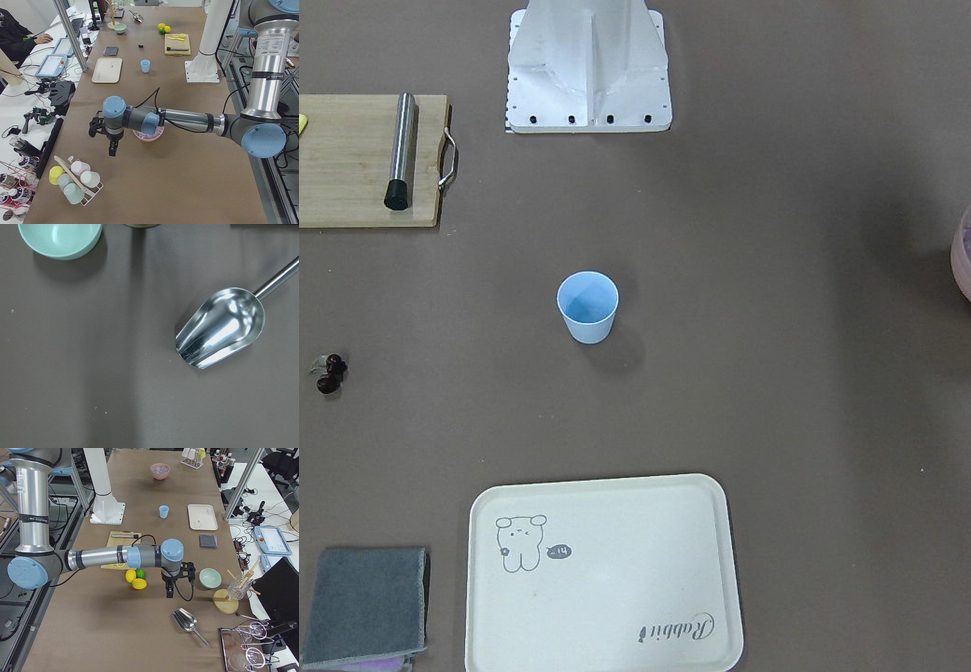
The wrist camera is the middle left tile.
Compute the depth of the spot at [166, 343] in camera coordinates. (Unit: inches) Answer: 14.9 in
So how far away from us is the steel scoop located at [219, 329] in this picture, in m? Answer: 0.356 m
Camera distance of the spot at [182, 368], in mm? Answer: 374 mm
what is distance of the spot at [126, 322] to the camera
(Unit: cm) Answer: 38.1 cm
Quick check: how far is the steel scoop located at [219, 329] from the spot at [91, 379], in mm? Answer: 235 mm
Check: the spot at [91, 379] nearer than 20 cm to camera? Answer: nope
